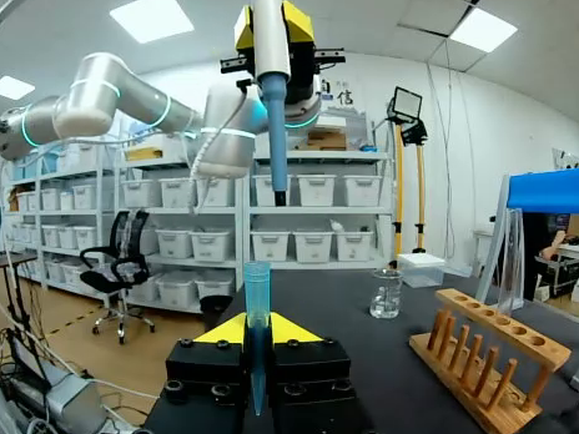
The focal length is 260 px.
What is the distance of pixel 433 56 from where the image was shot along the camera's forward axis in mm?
2235

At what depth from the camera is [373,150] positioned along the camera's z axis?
197.8 cm

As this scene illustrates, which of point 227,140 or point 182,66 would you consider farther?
point 182,66

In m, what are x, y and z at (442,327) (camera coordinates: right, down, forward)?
(0.217, 0.150, 0.298)

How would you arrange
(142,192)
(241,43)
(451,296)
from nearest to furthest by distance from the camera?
(241,43) → (451,296) → (142,192)

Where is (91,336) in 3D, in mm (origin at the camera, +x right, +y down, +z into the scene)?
(-1460, 910, 1415)

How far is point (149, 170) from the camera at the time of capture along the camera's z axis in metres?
2.34

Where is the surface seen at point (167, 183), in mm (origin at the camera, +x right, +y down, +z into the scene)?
(-975, -272, 1956)

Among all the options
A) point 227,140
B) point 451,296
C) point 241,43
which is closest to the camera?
point 241,43

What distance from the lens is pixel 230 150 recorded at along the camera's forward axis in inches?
16.84

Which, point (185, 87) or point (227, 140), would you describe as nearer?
point (227, 140)

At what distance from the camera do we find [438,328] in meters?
0.29

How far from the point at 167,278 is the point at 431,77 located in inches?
135.51

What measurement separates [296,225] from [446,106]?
7.100 feet

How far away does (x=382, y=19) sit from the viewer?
177.9 cm

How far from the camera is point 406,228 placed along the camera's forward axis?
7.837ft

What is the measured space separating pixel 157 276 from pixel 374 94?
2753 mm

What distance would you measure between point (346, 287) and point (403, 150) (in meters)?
2.17

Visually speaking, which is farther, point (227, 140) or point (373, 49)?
point (373, 49)

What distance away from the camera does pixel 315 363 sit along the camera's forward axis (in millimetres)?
76

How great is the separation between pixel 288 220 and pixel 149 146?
1417mm

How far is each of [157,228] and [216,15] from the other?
196.1 centimetres

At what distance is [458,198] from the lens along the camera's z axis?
2.42 metres
